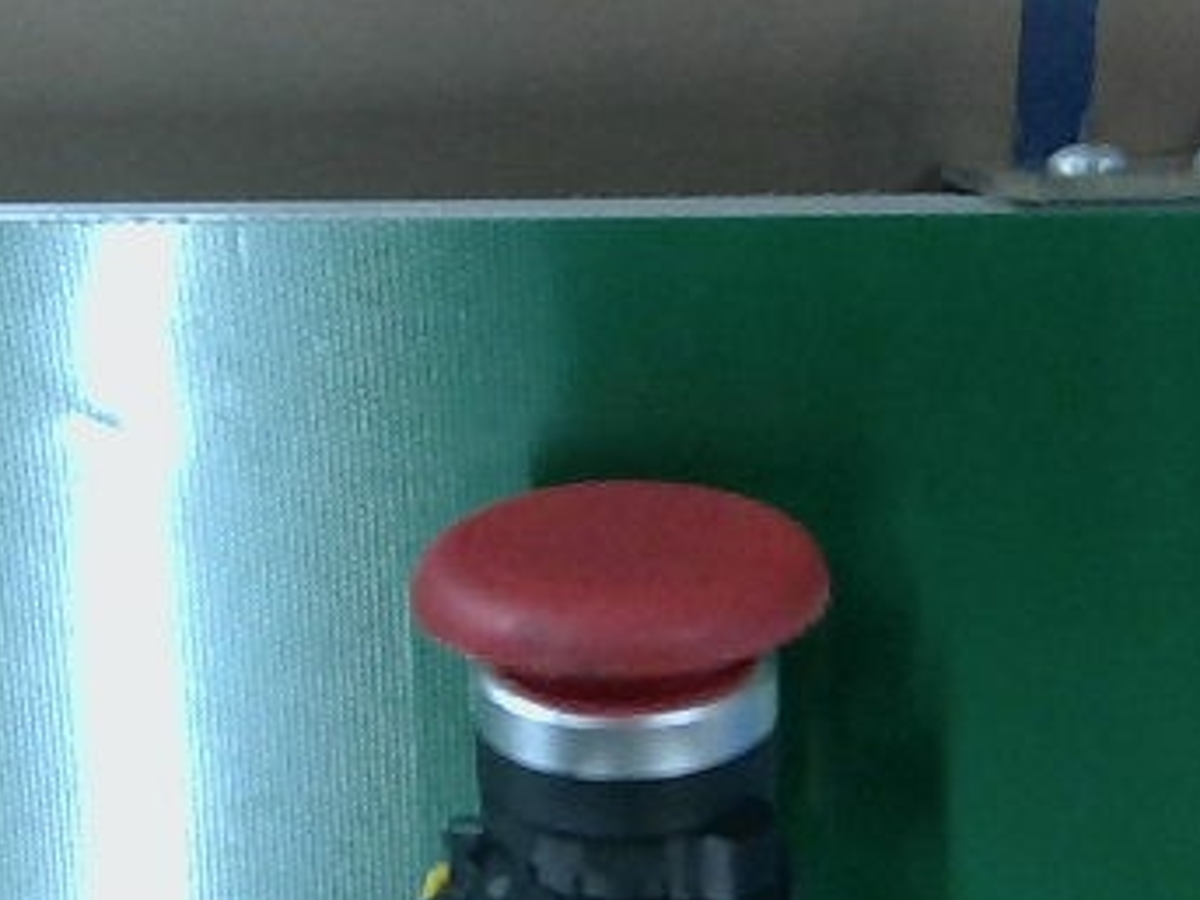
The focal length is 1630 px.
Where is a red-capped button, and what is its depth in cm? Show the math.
Pixel: (617, 593)
Edges: (414, 597), (827, 597)
Size in pixels = 827 - 414 = 413 px
Real size ≈ 3.9 cm
Distance from the camera = focal length · real size / size in pixels = 1630 · 3.9 / 413 = 15.4 cm
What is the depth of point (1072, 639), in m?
0.169
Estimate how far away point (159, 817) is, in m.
0.188
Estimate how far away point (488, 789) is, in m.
0.159
